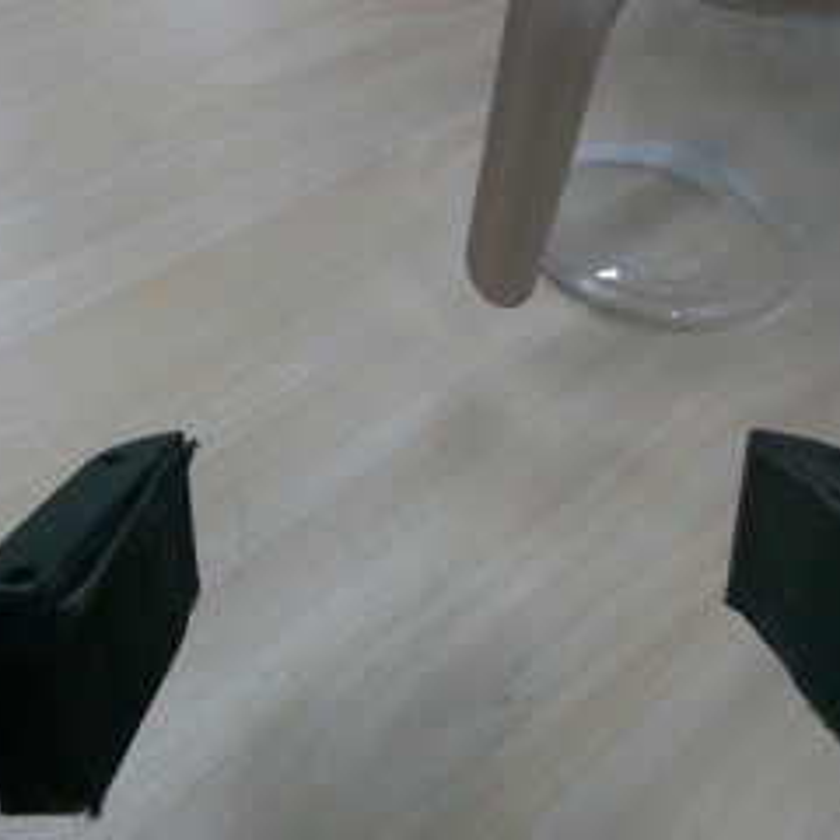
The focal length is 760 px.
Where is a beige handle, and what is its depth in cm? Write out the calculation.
Position in the image: (512, 176)
Edges: (487, 129), (571, 155)
Span in the image = sqrt((571 - 487)^2 + (155 - 129)^2) = 88 px
Real span ≈ 1.6 cm
Depth = focal length * real span / span in the image = 760 * 1.6 / 88 = 13.8 cm
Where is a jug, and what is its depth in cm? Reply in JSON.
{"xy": [701, 124], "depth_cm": 17.5}
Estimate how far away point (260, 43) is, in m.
0.261
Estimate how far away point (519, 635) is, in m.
0.140
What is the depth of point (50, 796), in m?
0.066
